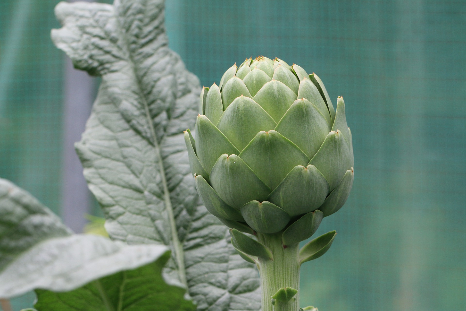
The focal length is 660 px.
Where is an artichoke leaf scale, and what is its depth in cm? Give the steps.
Location: (272, 156)
Edges: (241, 152), (307, 162)
Size in the image = √((307 - 241)² + (162 - 152)²) = 67 px
Physical size ≈ 3.5 cm
Depth = focal length · physical size / size in the image = 660 · 3.5 / 67 = 34.5 cm
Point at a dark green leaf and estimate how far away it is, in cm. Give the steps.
Location: (316, 247)
Edges: (299, 260), (336, 232)
Size in the image = √((336 - 299)² + (260 - 232)²) = 46 px
Physical size ≈ 2.7 cm
Depth = focal length · physical size / size in the image = 660 · 2.7 / 46 = 38.7 cm
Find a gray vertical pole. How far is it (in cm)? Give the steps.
Location: (70, 135)
Edges: (74, 230), (89, 1)
Size in the image = √((89 - 74)² + (230 - 1)²) = 229 px
Physical size ≈ 41.2 cm
Depth = focal length · physical size / size in the image = 660 · 41.2 / 229 = 118.7 cm
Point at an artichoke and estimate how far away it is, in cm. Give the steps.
Location: (271, 150)
Edges: (244, 60), (299, 241)
Size in the image = √((299 - 244)² + (241 - 60)²) = 189 px
Physical size ≈ 10.2 cm
Depth = focal length · physical size / size in the image = 660 · 10.2 / 189 = 35.6 cm
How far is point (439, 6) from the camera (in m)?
1.396
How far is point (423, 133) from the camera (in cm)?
136.3
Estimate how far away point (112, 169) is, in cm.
47.4
